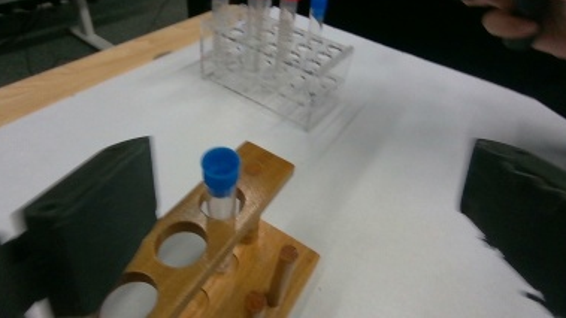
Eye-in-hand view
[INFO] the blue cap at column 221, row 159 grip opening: 1.4 centimeters
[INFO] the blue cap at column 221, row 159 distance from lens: 13.8 centimeters
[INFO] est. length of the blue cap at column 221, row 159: 2.1 centimeters
